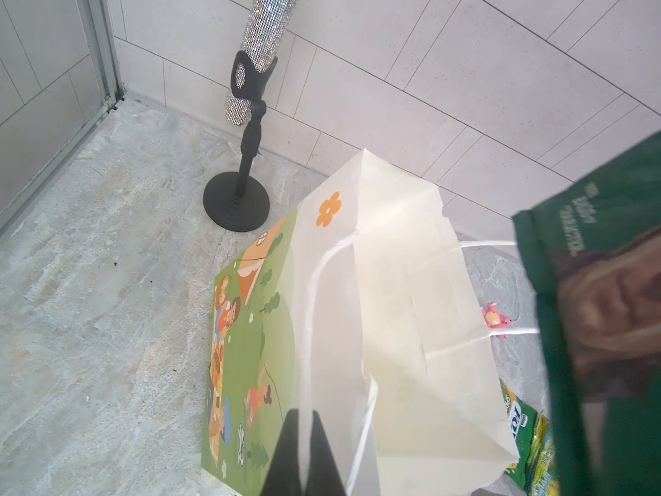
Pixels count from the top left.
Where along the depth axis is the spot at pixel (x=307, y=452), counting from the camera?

Approx. 0.070 m.

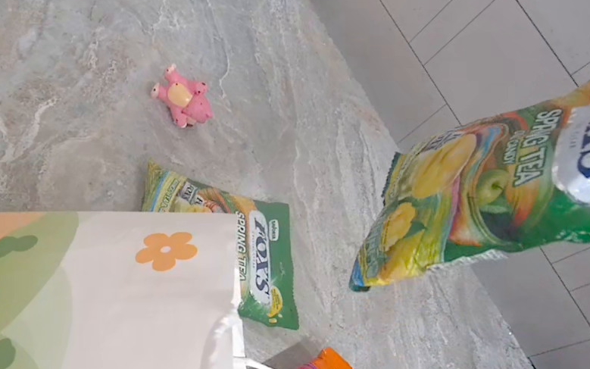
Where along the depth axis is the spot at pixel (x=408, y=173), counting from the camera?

Approx. 0.380 m.

